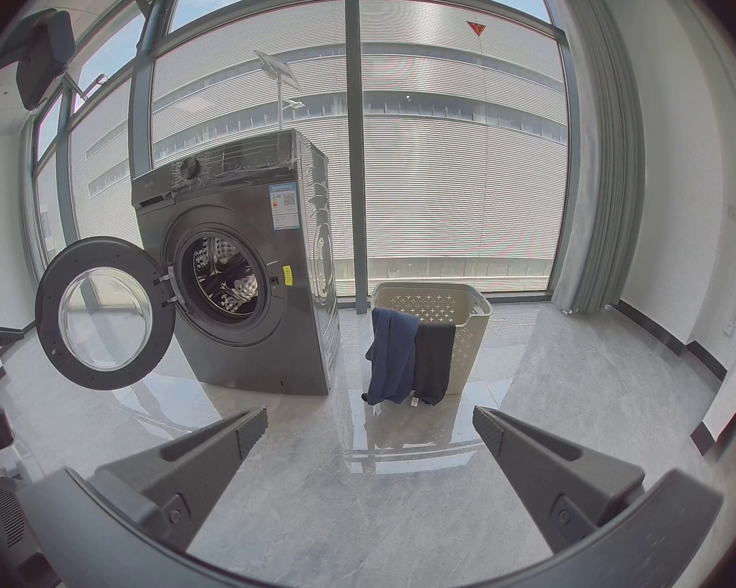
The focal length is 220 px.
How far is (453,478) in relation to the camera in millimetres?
471

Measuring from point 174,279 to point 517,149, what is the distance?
6.067 ft

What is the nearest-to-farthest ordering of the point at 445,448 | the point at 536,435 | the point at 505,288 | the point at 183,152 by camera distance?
the point at 536,435 < the point at 445,448 < the point at 183,152 < the point at 505,288

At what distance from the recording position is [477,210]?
48.78 inches

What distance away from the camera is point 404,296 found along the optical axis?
0.858 metres

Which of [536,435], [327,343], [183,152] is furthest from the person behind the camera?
[183,152]

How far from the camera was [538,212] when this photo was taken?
4.057 feet

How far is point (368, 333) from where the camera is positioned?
1151 mm

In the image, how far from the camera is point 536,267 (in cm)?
141.4

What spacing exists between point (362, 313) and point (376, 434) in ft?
2.597

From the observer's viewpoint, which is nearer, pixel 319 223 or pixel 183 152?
pixel 319 223

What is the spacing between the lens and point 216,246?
2.768 ft

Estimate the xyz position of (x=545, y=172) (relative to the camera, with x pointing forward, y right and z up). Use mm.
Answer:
(1116, 1188, 816)

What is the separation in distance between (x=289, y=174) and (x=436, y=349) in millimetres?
603

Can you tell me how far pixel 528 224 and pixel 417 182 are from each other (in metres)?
0.836

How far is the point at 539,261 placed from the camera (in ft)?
4.572

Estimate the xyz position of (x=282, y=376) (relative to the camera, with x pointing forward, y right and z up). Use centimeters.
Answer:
(71.4, -30.1, -28.9)

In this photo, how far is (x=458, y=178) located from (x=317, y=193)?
3.086ft

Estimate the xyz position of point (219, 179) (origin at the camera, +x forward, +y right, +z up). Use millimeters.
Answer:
(446, -367, 288)

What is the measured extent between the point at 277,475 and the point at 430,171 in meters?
1.513

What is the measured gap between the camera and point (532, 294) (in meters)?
1.440

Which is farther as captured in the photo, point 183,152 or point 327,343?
point 183,152
